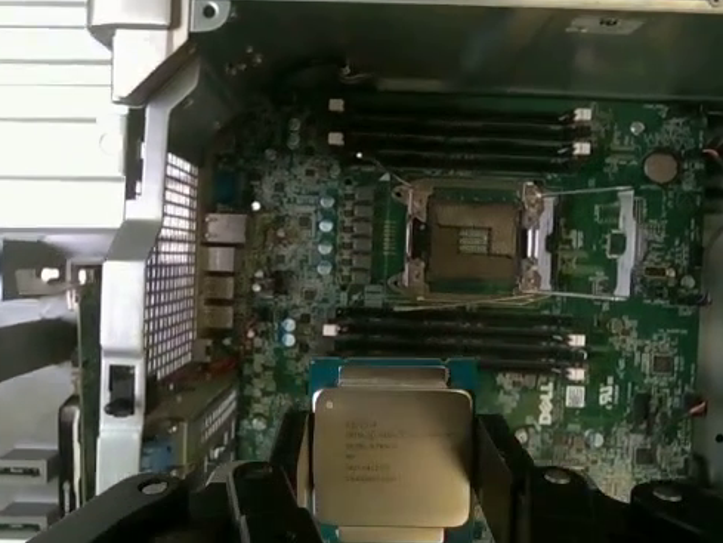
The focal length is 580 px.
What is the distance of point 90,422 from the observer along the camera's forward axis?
31.6cm

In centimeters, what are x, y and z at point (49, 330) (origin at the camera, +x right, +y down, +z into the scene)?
(-20.4, 3.9, 37.2)

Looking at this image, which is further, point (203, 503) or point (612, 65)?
point (612, 65)

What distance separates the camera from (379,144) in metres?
0.36

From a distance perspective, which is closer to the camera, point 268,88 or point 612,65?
point 612,65

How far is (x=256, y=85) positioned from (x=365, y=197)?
3.78 inches

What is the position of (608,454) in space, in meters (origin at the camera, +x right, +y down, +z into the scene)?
(0.155, 0.115, 0.369)

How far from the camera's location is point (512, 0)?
216 millimetres

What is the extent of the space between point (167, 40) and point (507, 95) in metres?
0.22

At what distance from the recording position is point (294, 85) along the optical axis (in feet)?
1.17

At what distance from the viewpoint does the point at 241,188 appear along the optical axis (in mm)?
366

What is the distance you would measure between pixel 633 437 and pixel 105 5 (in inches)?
14.60

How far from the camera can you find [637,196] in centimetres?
36.8

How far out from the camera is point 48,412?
381 millimetres

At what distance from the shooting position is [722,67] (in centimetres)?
29.5

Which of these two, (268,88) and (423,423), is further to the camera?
(268,88)

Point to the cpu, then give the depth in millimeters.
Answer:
(392, 457), 139 millimeters

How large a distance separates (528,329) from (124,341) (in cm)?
24.5
